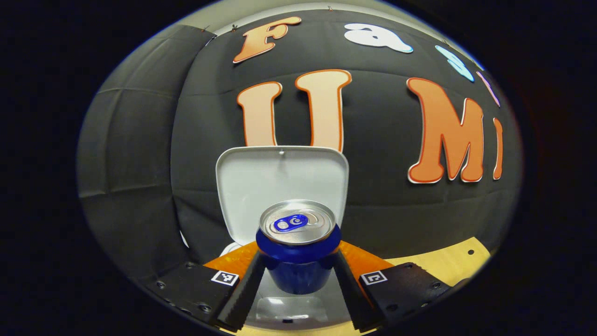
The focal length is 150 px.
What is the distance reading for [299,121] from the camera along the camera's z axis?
370 mm

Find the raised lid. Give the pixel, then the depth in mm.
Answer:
(243, 187), 221 mm

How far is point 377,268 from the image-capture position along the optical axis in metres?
0.073

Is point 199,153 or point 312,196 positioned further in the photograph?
point 199,153

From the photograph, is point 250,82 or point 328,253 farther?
point 250,82

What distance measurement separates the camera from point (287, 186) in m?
0.229

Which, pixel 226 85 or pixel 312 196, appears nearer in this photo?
pixel 312 196

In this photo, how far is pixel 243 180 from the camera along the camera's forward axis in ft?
0.715

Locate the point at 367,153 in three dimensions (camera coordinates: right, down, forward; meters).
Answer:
(0.164, -0.046, 0.326)

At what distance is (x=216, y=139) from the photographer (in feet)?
1.430

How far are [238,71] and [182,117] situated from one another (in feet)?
0.959

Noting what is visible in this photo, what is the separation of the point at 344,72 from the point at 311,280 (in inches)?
17.41

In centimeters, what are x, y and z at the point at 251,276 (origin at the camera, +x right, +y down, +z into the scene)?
(-3.2, 8.2, 7.3)

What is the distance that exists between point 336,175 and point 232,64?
61.1 centimetres

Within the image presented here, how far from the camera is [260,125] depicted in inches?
16.00

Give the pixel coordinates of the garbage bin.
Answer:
(284, 306)

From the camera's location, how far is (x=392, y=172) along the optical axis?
31.8cm

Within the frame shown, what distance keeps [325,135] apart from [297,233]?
0.293 meters

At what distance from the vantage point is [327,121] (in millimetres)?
333
